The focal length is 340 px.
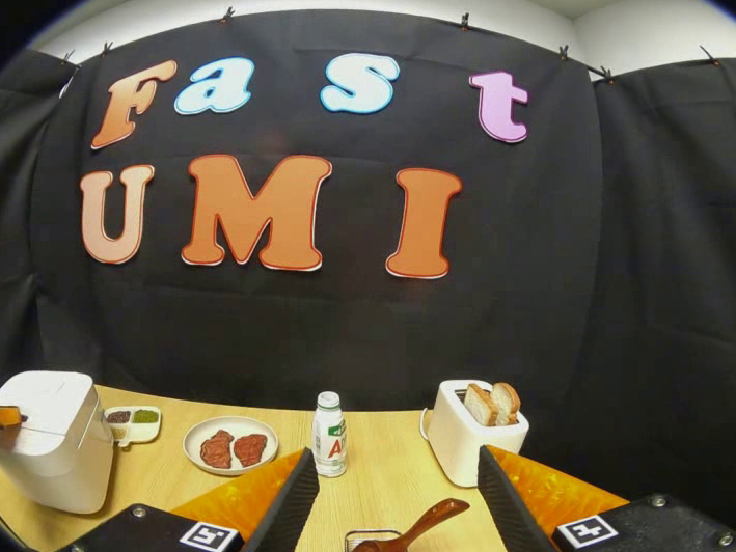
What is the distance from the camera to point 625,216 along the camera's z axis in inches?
28.40

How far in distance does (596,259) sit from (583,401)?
485 millimetres

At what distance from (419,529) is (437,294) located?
621 mm

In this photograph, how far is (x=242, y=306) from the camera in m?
0.745

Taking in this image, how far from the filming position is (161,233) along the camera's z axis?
697 millimetres

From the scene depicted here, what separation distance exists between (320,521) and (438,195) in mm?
794

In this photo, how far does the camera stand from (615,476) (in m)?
0.534

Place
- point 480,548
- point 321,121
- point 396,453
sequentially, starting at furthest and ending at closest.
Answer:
1. point 321,121
2. point 396,453
3. point 480,548

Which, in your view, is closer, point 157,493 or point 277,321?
point 157,493

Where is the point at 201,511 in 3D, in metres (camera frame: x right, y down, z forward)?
(-0.057, 0.084, 0.071)

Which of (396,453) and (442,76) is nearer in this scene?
(396,453)

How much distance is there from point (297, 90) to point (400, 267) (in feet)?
1.884

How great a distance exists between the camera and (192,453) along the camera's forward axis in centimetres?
48.0

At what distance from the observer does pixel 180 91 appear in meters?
0.648

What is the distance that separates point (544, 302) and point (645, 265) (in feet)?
1.057

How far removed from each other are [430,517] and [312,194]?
71.3 cm

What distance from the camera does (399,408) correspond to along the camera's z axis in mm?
820

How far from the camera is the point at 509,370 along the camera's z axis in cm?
84.2

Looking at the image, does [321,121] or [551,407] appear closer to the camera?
[321,121]

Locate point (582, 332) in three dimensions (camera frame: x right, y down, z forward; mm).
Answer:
(654, 182, 842)

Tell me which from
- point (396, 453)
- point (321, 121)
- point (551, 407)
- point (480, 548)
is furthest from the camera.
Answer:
point (551, 407)

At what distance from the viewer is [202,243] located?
708 mm

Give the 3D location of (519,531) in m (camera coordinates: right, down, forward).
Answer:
(0.045, 0.088, 0.064)
